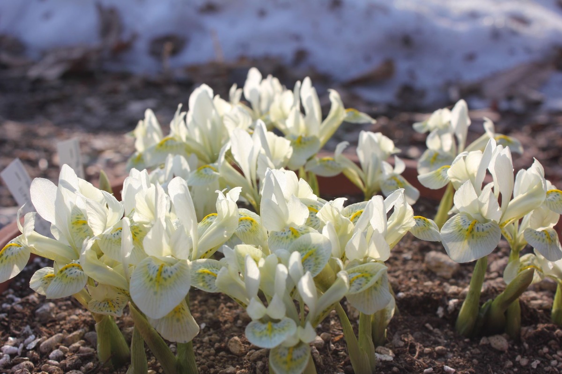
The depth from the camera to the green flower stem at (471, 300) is 304 mm.
